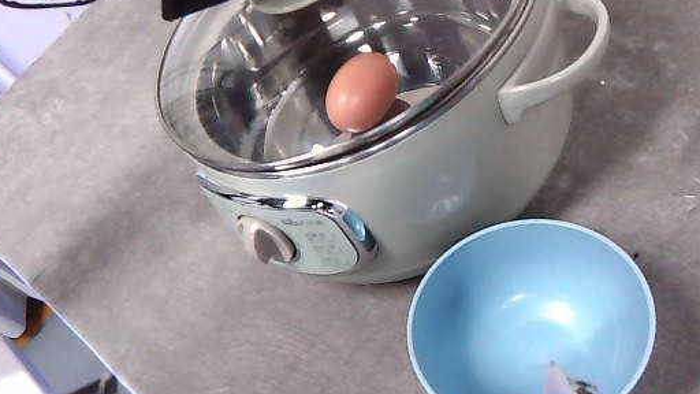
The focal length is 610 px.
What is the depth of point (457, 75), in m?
0.30
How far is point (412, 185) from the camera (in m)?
0.32
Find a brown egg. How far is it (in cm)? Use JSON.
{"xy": [361, 93], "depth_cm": 40.2}
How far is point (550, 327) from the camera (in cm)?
35.6
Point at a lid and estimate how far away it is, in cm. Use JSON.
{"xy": [252, 62], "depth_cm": 45.5}
